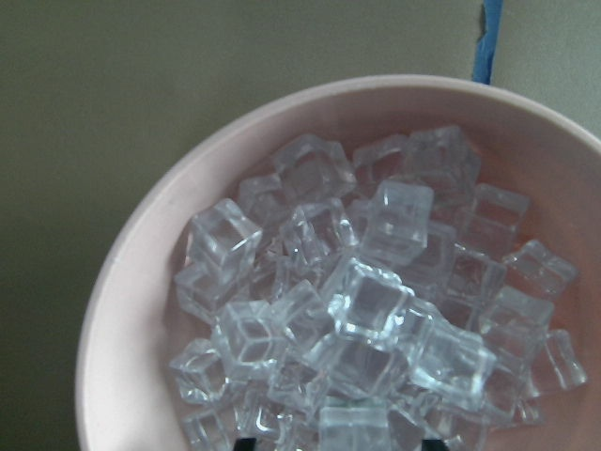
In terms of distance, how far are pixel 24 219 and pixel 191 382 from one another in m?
0.128

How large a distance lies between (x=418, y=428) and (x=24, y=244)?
0.212 m

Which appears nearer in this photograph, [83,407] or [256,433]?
[83,407]

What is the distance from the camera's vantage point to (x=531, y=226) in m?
0.181

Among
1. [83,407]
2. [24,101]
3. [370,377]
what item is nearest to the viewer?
[83,407]

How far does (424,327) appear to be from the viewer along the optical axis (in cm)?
14.9

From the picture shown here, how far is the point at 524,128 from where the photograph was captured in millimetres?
138

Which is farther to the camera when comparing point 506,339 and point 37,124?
point 37,124

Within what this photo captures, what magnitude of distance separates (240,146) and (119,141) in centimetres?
11.5

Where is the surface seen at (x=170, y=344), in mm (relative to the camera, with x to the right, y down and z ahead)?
(-56, 51, 186)

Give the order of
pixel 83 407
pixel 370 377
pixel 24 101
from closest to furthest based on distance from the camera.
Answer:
pixel 83 407, pixel 370 377, pixel 24 101

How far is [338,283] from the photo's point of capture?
6.30 inches

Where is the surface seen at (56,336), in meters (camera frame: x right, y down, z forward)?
(-0.131, 0.060, 0.232)

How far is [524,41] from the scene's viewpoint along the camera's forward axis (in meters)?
0.224

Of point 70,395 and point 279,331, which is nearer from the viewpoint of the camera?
point 279,331

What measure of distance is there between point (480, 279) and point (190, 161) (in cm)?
12.4

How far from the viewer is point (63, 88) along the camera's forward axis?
0.730ft

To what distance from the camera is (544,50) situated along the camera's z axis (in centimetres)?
22.5

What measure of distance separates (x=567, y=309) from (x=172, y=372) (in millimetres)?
171

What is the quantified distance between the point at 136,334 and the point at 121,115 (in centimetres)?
12.0

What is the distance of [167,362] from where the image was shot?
18.4cm

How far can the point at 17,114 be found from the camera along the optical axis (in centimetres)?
22.3

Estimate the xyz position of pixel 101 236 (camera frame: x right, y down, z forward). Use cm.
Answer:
(-10.5, 0.6, 22.9)
